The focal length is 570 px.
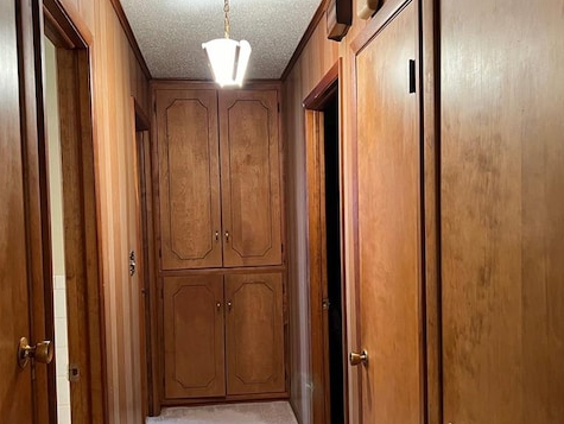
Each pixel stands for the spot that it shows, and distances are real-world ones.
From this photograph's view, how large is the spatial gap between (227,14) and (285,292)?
2066mm

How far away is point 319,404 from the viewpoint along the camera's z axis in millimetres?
3197

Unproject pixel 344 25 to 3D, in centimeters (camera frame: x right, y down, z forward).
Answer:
(23, -67, 207)

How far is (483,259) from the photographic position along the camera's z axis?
111 centimetres

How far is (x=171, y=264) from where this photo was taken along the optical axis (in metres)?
3.94

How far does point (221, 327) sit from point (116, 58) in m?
2.15

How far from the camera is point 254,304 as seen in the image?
157 inches

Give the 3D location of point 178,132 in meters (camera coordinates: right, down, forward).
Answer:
(-0.71, -0.54, 3.90)

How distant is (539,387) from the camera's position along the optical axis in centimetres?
92

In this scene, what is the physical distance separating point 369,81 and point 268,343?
2.59 metres

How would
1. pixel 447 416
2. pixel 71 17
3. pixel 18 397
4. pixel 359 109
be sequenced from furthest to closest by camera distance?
1. pixel 359 109
2. pixel 71 17
3. pixel 447 416
4. pixel 18 397

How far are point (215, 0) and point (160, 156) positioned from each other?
1645mm

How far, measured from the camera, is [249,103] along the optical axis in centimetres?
396

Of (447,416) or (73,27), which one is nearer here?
(447,416)

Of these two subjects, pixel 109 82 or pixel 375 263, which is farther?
pixel 109 82

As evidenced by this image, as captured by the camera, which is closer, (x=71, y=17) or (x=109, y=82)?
(x=71, y=17)

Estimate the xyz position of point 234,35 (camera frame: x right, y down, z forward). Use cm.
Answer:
(-24, -91, 293)

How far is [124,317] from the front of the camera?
249 centimetres

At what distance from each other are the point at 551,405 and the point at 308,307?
93.5 inches

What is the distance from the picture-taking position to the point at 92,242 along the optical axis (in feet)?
6.15

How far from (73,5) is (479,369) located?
1.43 m

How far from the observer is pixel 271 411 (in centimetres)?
388

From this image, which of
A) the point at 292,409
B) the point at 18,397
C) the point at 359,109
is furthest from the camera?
the point at 292,409
